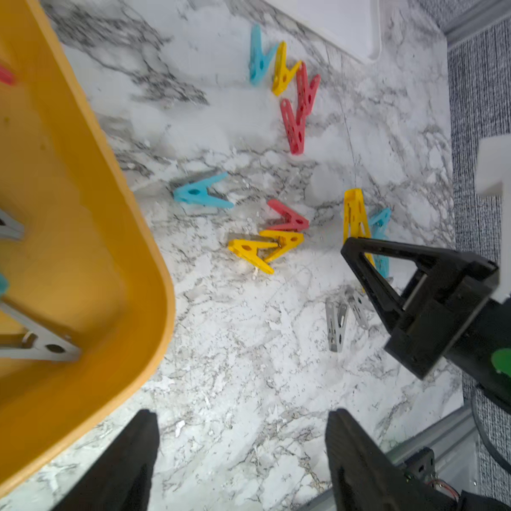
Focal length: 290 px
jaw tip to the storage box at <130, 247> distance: 0.12 m
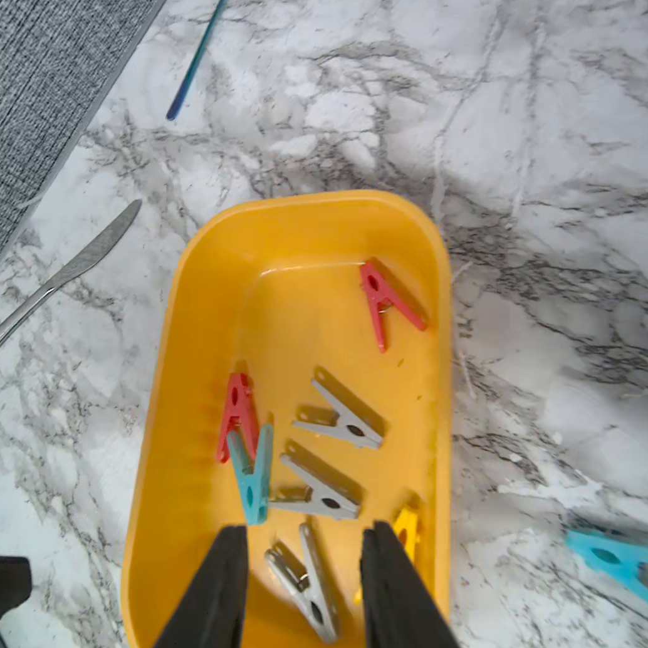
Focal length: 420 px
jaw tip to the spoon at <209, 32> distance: 0.45 m
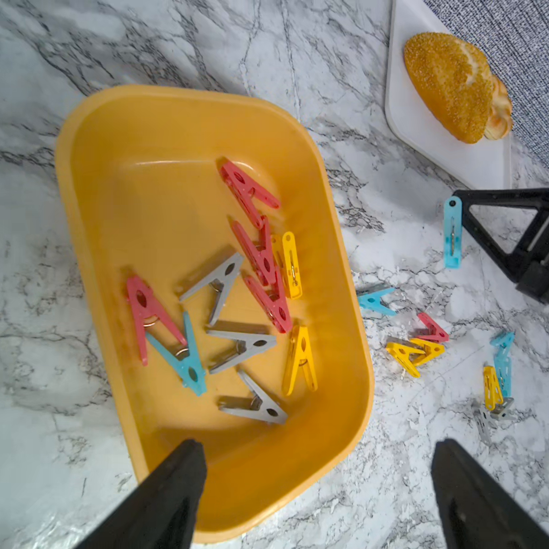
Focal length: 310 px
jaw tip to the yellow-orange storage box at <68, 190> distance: 0.15 m
